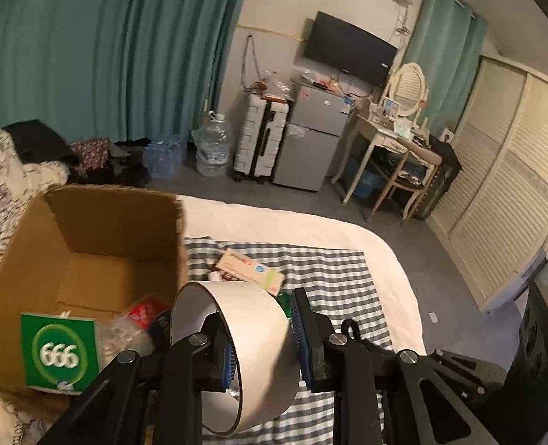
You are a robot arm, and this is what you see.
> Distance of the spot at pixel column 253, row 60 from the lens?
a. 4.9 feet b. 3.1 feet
a. 4.9 feet
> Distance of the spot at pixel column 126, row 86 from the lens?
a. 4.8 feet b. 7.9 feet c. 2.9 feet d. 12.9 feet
a. 4.8 feet
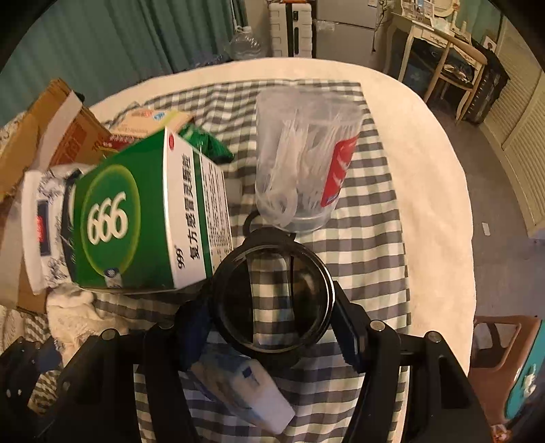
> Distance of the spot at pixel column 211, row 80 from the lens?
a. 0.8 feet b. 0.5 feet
a. 0.8 feet
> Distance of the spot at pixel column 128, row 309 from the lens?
0.4 feet
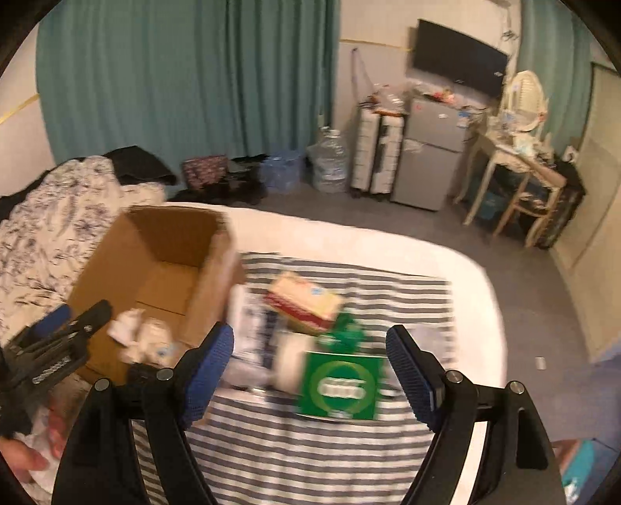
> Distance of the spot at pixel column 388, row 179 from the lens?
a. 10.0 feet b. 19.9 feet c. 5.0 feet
c. 5.0 feet
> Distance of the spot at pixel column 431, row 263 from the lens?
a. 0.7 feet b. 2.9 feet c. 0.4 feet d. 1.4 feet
d. 1.4 feet
